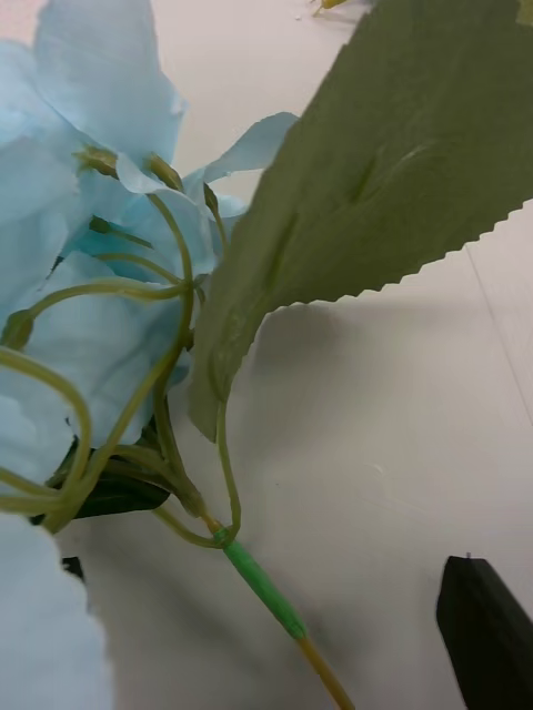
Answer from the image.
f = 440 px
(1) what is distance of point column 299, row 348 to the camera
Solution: 140 millimeters.
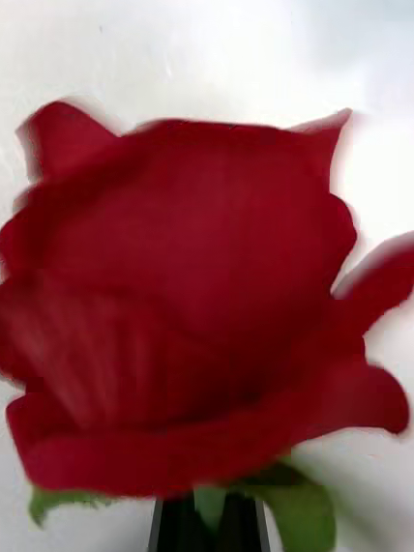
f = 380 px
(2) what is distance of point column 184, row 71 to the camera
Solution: 134 millimeters.
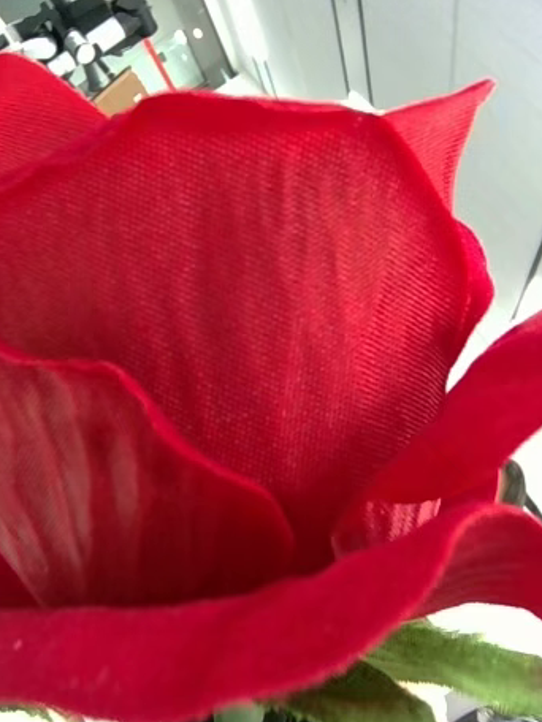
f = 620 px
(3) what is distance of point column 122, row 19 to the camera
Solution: 2378 millimeters.
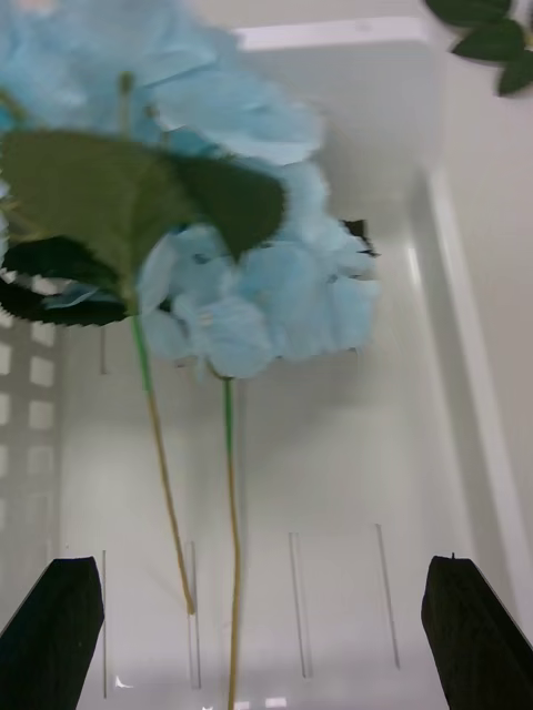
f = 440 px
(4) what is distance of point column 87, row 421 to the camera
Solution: 267 millimeters.
